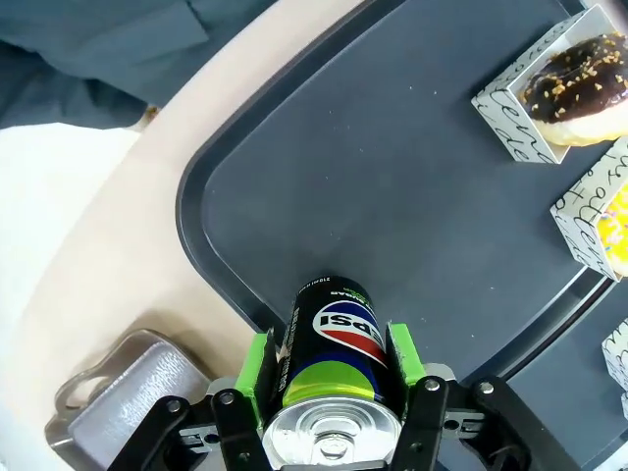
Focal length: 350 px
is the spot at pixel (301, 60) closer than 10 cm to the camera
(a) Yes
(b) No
b
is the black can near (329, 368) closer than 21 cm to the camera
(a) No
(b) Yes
b
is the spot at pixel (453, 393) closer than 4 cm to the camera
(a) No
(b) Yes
a
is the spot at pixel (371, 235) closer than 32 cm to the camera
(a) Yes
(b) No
a
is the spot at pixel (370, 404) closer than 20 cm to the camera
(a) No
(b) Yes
b
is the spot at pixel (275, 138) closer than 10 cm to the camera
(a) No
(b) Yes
a
